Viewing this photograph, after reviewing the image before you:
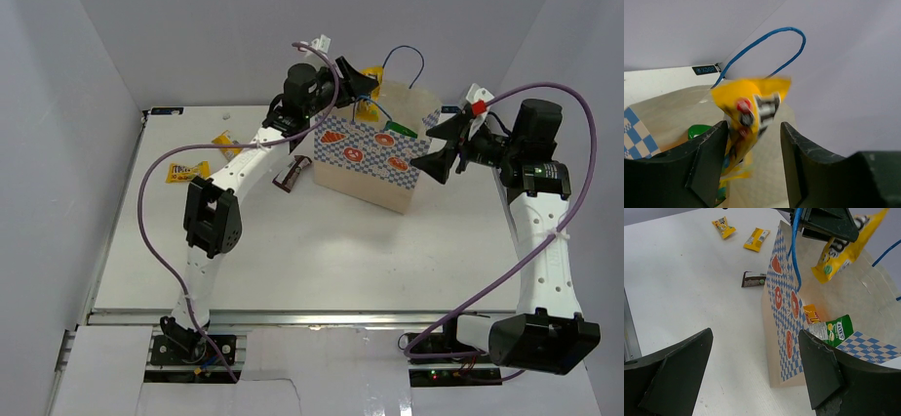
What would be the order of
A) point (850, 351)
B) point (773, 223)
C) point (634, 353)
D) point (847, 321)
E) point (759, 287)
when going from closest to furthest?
point (850, 351), point (847, 321), point (634, 353), point (759, 287), point (773, 223)

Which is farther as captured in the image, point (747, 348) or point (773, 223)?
point (773, 223)

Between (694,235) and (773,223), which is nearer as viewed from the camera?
(694,235)

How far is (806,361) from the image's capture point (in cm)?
12.5

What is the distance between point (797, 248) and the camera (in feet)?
1.171

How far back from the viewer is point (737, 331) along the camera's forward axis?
0.511 metres

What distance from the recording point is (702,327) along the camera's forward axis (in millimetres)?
508

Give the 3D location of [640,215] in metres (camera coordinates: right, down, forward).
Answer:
(-0.517, -0.419, 0.709)

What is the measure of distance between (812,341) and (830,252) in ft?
0.735

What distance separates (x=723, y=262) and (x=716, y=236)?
0.497 feet

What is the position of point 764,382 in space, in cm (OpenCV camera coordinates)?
(0.4, 18.1, 45.1)

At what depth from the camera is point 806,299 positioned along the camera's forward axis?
0.553 metres

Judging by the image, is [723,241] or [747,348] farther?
[723,241]

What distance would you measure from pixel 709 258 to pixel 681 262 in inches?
3.96

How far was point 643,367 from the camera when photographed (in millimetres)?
65

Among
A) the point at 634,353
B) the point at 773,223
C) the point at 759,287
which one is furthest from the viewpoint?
the point at 773,223

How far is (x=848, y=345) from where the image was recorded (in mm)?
255

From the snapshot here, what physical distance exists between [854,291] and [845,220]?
182 millimetres

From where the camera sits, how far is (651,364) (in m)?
0.070

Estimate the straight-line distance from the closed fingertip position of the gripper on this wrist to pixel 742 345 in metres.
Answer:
0.355

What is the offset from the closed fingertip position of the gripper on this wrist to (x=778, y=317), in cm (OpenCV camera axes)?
(4.1, -1.0, 21.3)

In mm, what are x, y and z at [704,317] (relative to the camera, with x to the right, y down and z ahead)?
(-180, 10, 523)

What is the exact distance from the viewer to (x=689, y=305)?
1.768ft

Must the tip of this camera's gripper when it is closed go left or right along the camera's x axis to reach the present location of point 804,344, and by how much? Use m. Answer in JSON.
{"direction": "right", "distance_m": 0.039}

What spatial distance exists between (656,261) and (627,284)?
12.6 centimetres

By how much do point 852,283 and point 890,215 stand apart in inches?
9.40

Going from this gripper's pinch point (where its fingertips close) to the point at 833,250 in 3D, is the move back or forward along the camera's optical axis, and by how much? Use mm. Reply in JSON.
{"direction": "forward", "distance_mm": 129}
